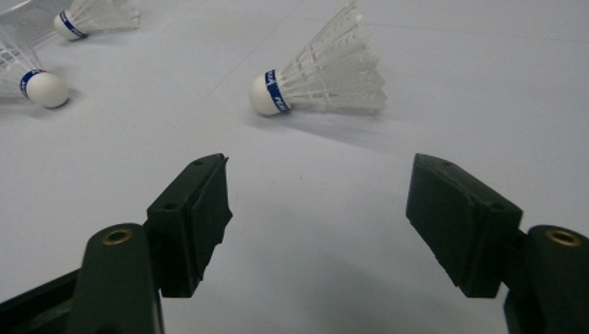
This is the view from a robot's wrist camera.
(1) Is point 167,48 more than 14cm from where the picture was taken?
Solution: Yep
(2) Tell me the distance between the camera and point 329,279.
Solution: Somewhere near 12.5cm.
(3) the depth at point 503,153?
Solution: 15.5cm or so.
(4) how far point 503,153 from point 329,279
Solution: I get 11.2cm.
(5) I need to know which is nearer the camera, point 31,241 or point 442,25.
Solution: It's point 31,241.
